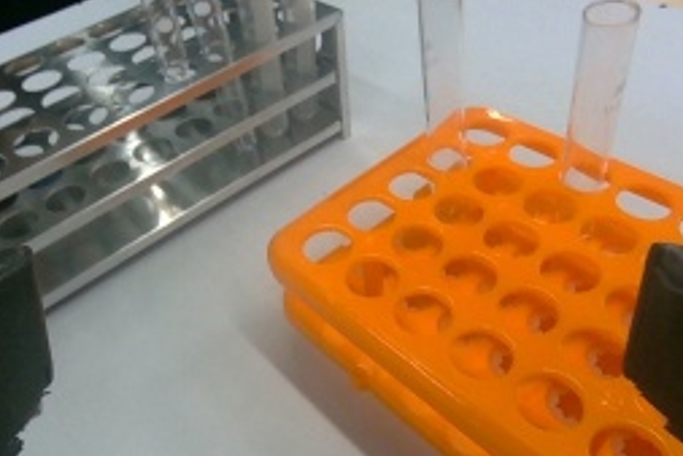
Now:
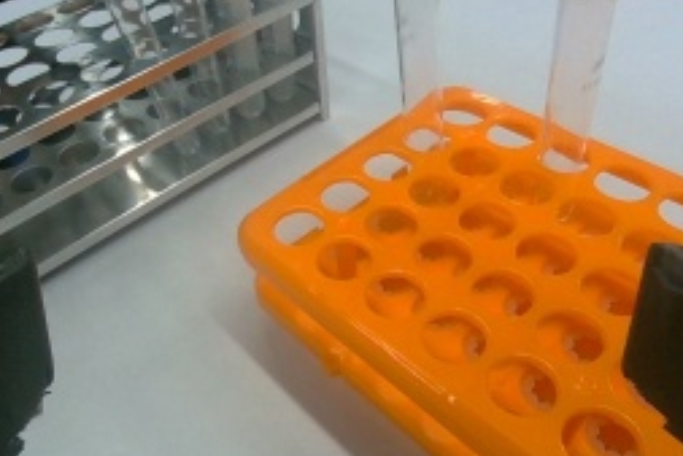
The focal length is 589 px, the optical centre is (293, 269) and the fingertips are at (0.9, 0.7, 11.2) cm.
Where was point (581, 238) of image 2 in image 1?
[604, 256]
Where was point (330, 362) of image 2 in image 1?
[358, 377]
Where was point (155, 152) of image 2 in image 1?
[183, 171]
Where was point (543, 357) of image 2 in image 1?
[570, 373]
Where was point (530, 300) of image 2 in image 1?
[554, 317]
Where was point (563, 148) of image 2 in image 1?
[584, 167]
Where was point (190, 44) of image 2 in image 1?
[218, 67]
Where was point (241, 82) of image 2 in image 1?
[266, 102]
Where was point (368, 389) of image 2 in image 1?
[395, 403]
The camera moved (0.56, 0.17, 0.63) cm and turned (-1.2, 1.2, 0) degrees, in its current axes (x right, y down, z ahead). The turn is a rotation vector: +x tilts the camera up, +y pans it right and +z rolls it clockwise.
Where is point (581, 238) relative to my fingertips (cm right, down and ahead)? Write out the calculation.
Match in image 1: (604, 256)
Lens distortion: small
Corrected for the turn = (604, 256) rotated by (1.2, -1.2, 0) degrees = (589, 244)
Shift in x = 589 − 581 = 8 px, too small to triangulate
Depth by eye ≈ 18.4 cm
Right of the camera = (x − centre x) × depth / focal length = (581 − 293) × 18.4 / 589 = 9.0 cm
Down from the camera = (y − centre y) × depth / focal length = (238 − 269) × 18.4 / 589 = -1.0 cm
From the fingertips = (right, down, depth) − fingertips = (9.0, -1.0, 18.4) − (0.9, 0.7, 11.2) = (8.1, -1.7, 7.2) cm
Between the fingers? no
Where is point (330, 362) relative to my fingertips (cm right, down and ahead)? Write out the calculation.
Match in image 1: (358, 377)
Lens distortion: small
Corrected for the turn = (358, 377) rotated by (1.2, -1.2, 0) degrees = (345, 364)
Shift in x = 345 − 330 = 15 px
Pixels from centre = 345 − 293 = 52 px
Depth = (focal length × move right − pixels from centre × move ahead) / shift = (589 × 0.56 − 52 × 0.63) / 15 = (329.84 − 32.76) / 15 = 297.08 / 15 = 19.8 cm
Right of the camera = (x − centre x) × depth / focal length = (330 − 293) × 19.8 / 589 = 1.2 cm
Down from the camera = (y − centre y) × depth / focal length = (362 − 269) × 19.8 / 589 = 3.1 cm
From the fingertips = (right, down, depth) − fingertips = (1.2, 3.1, 19.8) − (0.9, 0.7, 11.2) = (0.3, 2.4, 8.6) cm
Between the fingers? no
